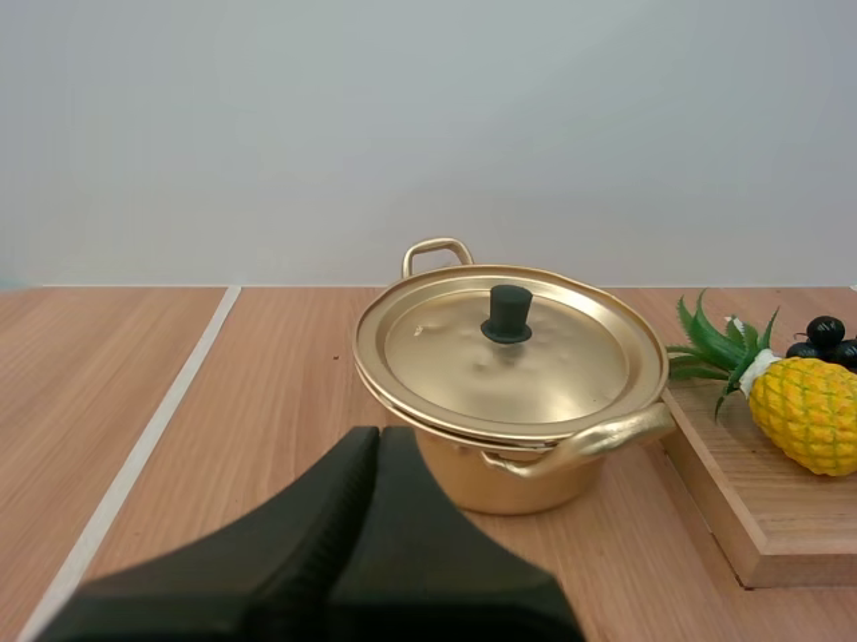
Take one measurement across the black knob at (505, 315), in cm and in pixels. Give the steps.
Actual size ≈ 3.2 cm
Endpoints: (505, 344), (507, 285)
Size in the image = √((507 - 505)² + (344 - 285)²) = 59 px
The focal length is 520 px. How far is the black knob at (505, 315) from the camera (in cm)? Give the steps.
Distance = focal length × actual size / size in the image = 520 × 3.2 / 59 = 28.2 cm
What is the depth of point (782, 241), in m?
0.490
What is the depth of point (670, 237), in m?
0.483
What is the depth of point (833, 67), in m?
0.413
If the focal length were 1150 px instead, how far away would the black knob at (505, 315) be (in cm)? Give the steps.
Distance = focal length × actual size / size in the image = 1150 × 3.2 / 59 = 62.4 cm
